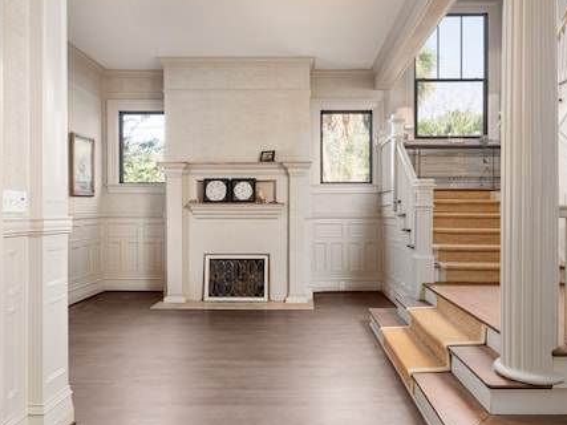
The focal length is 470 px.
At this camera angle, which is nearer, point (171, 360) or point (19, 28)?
point (19, 28)

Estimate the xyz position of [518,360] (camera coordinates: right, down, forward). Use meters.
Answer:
(1.19, 0.75, 2.34)

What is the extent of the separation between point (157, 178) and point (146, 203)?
1.35ft

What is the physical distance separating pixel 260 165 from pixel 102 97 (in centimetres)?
278

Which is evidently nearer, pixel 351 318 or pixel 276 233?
pixel 351 318

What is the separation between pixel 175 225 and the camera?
6177mm

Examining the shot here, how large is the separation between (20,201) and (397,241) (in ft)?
14.2

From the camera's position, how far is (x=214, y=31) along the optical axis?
5.56 meters

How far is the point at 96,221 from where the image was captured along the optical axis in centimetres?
677

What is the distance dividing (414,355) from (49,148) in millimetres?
2696

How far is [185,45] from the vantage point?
6.03 m

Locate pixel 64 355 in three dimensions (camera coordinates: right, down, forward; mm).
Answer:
(-1248, 815, 2649)

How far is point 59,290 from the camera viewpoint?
2.58m

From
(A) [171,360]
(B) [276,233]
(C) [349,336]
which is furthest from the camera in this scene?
(B) [276,233]

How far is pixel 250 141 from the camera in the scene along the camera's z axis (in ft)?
21.2

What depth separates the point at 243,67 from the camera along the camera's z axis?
6.44 metres

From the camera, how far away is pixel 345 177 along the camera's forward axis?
701 centimetres

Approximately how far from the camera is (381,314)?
15.2 ft

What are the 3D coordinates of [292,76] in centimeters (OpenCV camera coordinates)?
(13, -186, 645)

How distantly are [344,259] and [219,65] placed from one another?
328cm

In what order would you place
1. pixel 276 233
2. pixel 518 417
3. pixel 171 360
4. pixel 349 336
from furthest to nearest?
pixel 276 233
pixel 349 336
pixel 171 360
pixel 518 417

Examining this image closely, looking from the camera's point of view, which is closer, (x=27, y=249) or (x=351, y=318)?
(x=27, y=249)

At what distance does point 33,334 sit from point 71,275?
13.1 ft
